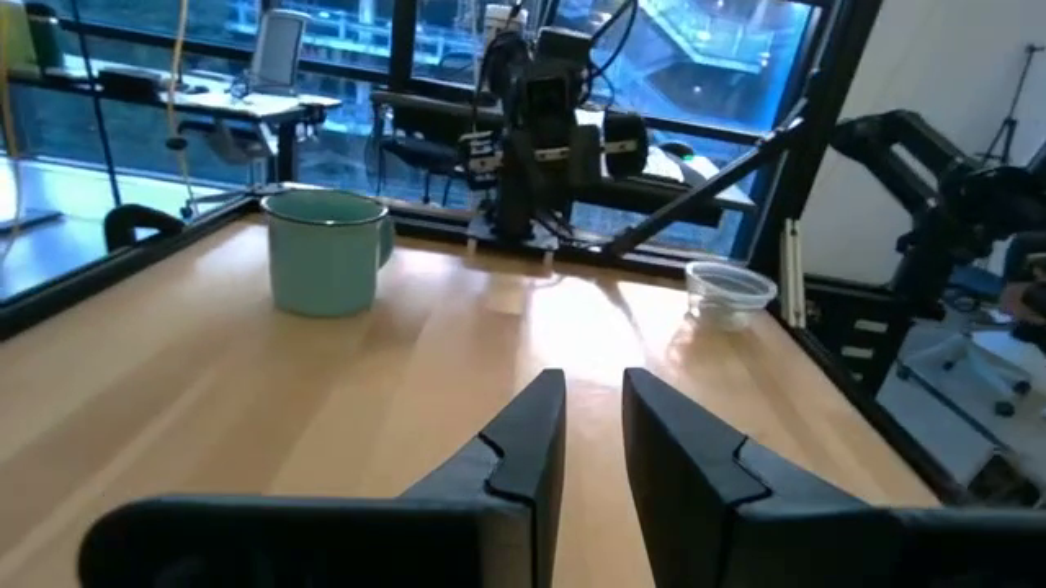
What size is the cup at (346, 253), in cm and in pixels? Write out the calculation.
True size: about 12.2 cm
Edge pixels: (270, 253), (391, 253)
Size in pixels = 391 - 270 = 121 px
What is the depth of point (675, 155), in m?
1.308
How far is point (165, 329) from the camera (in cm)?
43.7
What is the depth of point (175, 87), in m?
2.103
